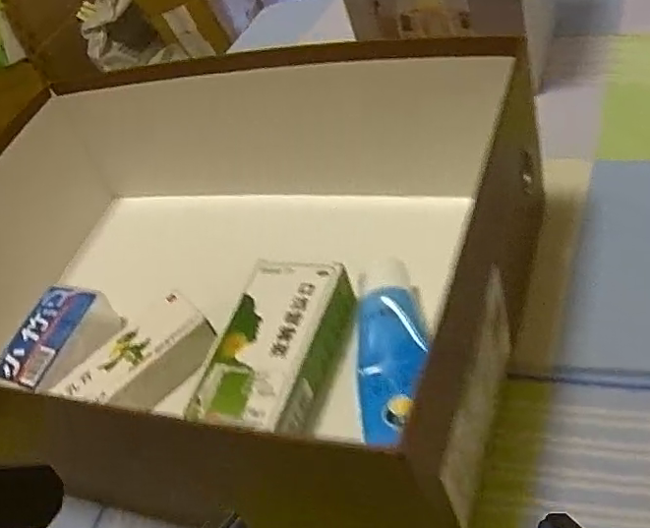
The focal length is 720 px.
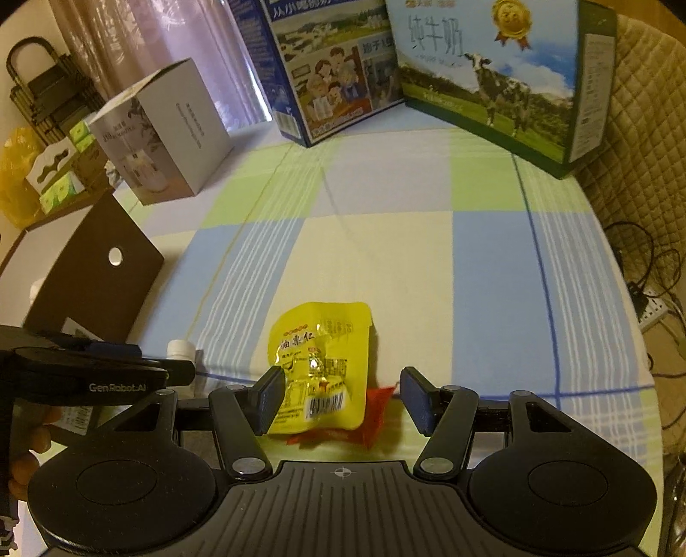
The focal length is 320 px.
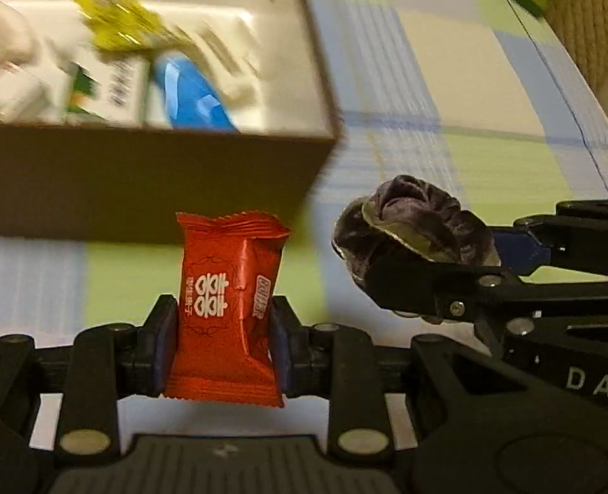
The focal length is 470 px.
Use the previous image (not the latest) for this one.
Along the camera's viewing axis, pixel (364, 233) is 27.0 centimetres out.
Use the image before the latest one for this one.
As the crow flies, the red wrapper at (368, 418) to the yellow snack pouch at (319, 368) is 4.5 centimetres.
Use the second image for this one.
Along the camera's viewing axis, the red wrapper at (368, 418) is 15.9 centimetres out.
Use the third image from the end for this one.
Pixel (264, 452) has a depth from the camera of 22.4 centimetres.
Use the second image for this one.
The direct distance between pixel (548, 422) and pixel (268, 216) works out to 30.4 centimetres.
